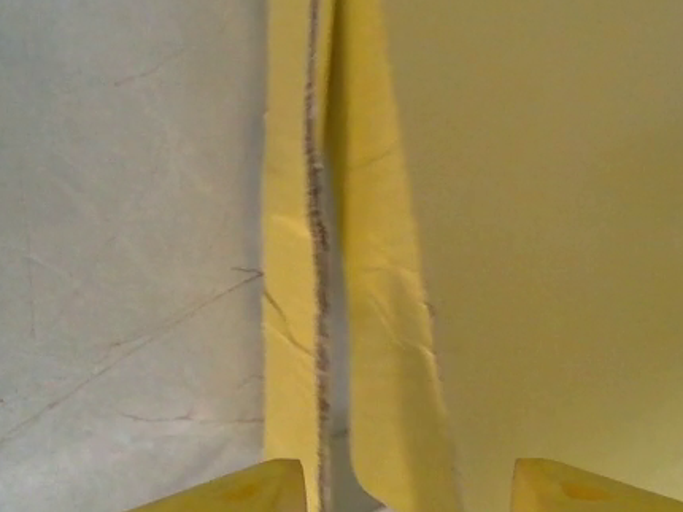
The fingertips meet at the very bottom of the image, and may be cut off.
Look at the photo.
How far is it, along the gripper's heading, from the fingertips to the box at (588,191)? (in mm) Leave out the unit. 68
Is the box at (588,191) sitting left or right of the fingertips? right
